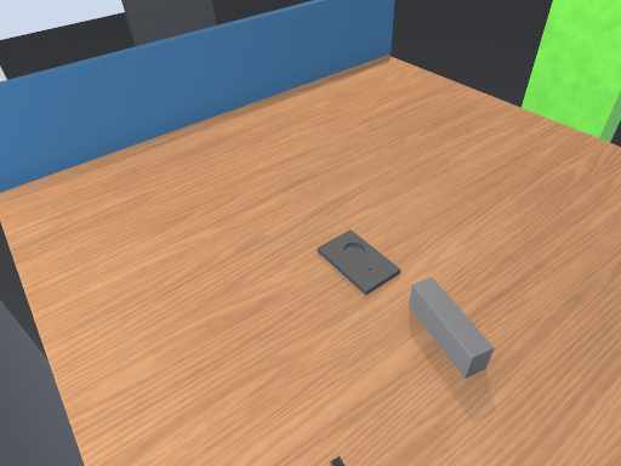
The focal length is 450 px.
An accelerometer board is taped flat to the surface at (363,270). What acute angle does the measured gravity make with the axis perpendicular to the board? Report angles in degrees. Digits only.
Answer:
1
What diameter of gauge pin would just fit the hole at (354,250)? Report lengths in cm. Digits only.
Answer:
3
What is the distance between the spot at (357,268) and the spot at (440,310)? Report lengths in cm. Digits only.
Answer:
14
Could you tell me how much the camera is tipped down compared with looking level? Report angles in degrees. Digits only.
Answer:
42
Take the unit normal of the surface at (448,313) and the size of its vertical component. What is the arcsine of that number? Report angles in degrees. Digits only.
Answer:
90
